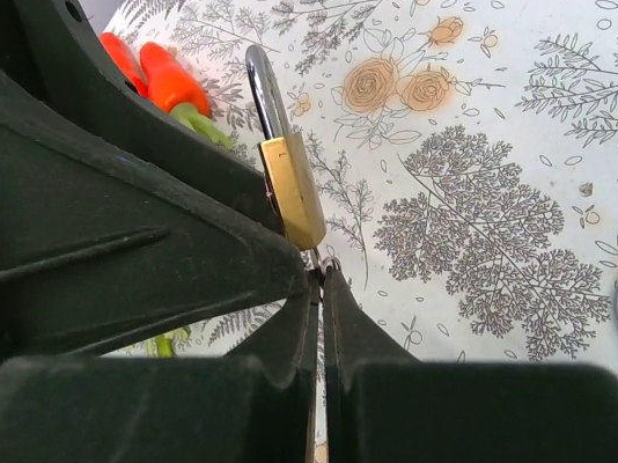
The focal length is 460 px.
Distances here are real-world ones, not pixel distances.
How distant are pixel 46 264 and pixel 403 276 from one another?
0.177 m

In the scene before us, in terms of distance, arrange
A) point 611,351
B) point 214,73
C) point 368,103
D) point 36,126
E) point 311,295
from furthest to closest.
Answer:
1. point 214,73
2. point 368,103
3. point 611,351
4. point 311,295
5. point 36,126

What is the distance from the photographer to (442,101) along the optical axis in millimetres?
256

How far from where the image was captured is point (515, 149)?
226 mm

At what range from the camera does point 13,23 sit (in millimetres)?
139

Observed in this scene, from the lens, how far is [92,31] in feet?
0.537

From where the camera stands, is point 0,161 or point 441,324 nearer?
point 0,161

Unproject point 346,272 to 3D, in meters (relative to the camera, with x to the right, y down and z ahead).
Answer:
(0.022, 0.024, 0.263)

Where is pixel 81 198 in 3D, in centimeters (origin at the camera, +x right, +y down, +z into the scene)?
(-5.2, -0.8, 10.5)

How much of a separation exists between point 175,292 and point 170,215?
0.75 inches

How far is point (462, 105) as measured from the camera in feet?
0.816

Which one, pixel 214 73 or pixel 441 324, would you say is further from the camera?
pixel 214 73

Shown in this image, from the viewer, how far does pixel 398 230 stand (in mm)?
251

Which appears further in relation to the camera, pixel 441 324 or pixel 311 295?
pixel 441 324

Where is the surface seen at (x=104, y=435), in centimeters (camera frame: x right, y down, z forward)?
(-1.4, 1.4, 3.2)

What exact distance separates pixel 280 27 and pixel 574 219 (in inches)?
10.17

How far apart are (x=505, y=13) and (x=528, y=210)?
0.117 m

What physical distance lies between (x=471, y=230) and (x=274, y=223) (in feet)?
0.386

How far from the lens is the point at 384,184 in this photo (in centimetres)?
26.4

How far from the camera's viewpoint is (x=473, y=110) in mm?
244

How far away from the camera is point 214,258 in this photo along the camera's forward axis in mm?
111

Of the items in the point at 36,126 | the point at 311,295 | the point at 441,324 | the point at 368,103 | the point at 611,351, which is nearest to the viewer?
the point at 36,126

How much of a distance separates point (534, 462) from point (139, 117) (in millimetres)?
149
